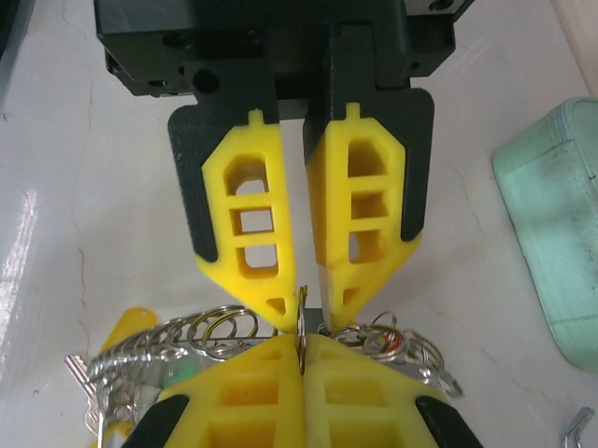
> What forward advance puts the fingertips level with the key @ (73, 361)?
About 89 millimetres
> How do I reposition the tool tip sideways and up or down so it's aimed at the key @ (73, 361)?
Left by 138 millimetres, down by 101 millimetres
